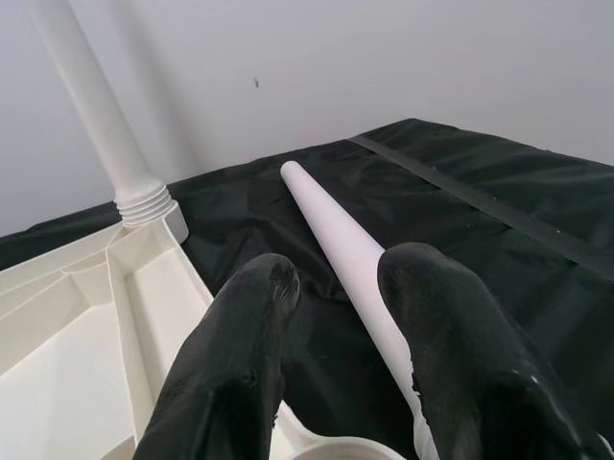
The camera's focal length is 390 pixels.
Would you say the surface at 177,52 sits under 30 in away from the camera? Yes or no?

yes

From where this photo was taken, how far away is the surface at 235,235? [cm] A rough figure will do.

36

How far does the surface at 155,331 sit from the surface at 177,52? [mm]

395

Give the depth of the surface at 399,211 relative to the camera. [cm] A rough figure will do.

34

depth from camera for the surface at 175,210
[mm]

362

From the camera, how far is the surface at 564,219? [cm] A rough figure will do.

27

